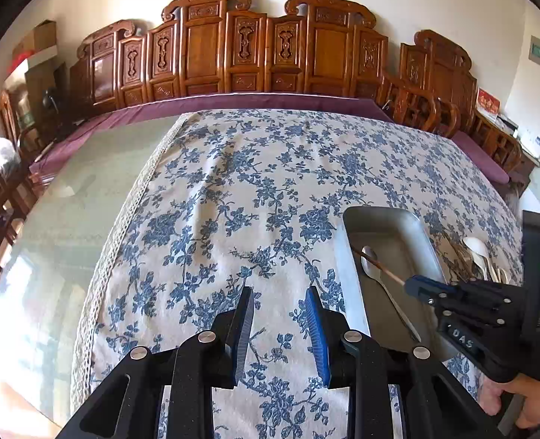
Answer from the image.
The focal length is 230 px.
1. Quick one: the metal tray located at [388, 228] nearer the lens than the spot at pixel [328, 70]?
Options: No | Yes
Yes
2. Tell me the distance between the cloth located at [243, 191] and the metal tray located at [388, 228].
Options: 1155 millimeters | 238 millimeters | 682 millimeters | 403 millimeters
238 millimeters
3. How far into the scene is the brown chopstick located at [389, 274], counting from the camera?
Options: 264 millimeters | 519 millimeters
264 millimeters
